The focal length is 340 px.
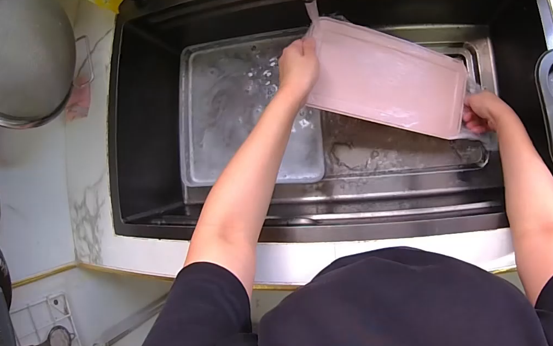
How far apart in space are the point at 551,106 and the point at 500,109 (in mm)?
107

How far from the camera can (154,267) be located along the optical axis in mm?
544

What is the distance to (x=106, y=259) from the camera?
58.2 centimetres

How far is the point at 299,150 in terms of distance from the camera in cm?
65.0

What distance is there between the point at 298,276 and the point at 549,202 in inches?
13.38

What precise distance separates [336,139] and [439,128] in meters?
0.203

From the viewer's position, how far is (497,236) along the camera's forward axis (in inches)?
14.87

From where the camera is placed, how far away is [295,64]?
0.458 metres

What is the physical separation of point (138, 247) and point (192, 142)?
276 mm

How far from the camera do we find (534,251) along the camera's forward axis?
0.920 feet

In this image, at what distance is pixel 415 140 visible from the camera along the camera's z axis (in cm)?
60.6

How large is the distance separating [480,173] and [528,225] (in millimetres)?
277

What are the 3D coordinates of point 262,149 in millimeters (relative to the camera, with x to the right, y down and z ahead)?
(-17, -28, 408)

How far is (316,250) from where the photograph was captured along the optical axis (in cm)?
44.7

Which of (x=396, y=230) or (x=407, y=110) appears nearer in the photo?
(x=396, y=230)

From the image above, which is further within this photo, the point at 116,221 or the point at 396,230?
the point at 116,221

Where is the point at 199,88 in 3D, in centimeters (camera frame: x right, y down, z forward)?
(-18.0, -18.6, 73.1)

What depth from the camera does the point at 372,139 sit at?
632 millimetres

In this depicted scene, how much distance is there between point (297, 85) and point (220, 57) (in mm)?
336

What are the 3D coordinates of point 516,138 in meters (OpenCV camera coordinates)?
(0.331, -0.045, 0.379)

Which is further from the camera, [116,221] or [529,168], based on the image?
[116,221]
